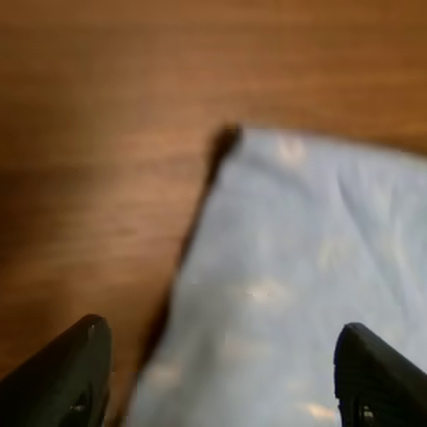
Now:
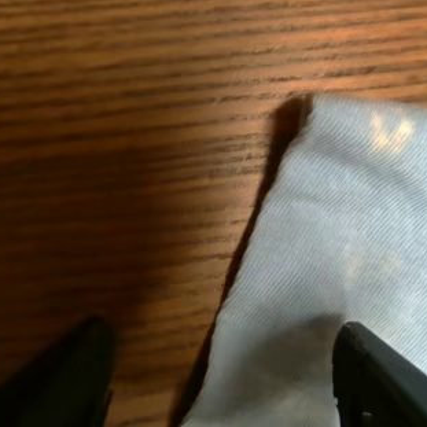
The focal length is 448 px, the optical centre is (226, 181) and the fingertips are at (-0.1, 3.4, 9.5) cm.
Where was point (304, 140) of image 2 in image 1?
[237, 156]
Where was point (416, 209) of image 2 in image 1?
[307, 203]
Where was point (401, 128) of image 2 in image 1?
[298, 149]
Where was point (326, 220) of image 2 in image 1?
[249, 210]
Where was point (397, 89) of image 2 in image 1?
[293, 120]
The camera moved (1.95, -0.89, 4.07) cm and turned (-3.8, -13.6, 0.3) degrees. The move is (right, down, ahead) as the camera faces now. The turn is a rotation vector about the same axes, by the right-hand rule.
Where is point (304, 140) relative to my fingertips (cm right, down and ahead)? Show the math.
In image 1: (237, 156)
Lens distortion: small
Without the rotation = (237, 156) rotated by (3.8, 13.6, -0.3) degrees = (346, 124)
Disparity in x = 346 − 304 = 42 px
Pixels from centre = 346 − 226 = 120 px
Depth = (focal length × move right − pixels from centre × move ahead) / disparity = (448 × 1.95 − 120 × 4.07) / 42 = (873.6 − 488.4) / 42 = 385.2 / 42 = 9.2 cm
Right of the camera = (x − centre x) × depth / focal length = (304 − 226) × 9.2 / 448 = 1.6 cm
Down from the camera = (y − centre y) × depth / focal length = (140 − 181) × 9.2 / 448 = -0.8 cm
Offset = (right, down, depth) − fingertips = (1.6, -0.8, 9.2) − (-0.1, 3.4, 9.5) = (1.7, -4.2, -0.3) cm
Between the fingers? no
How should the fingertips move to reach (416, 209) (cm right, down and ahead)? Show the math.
In image 1: (307, 203)
Lens distortion: small
Without the rotation = (307, 203) rotated by (3.8, 13.6, -0.3) degrees = (424, 173)
Disparity in y = 173 − 209 = -36 px
Pixels from centre = 173 − 181 = -8 px
Depth = (focal length × move down − pixels from centre × move ahead) / disparity = (448 × (-0.89) − (-8) × 4.07) / (-36) = (-398.72 − (-32.56)) / (-36) = -366.16 / (-36) = 10.2 cm
Right of the camera = (x − centre x) × depth / focal length = (416 − 226) × 10.2 / 448 = 4.3 cm
Down from the camera = (y − centre y) × depth / focal length = (209 − 181) × 10.2 / 448 = 0.6 cm
Offset = (right, down, depth) − fingertips = (4.3, 0.6, 10.2) − (-0.1, 3.4, 9.5) = (4.4, -2.8, 0.7) cm
Between the fingers? no
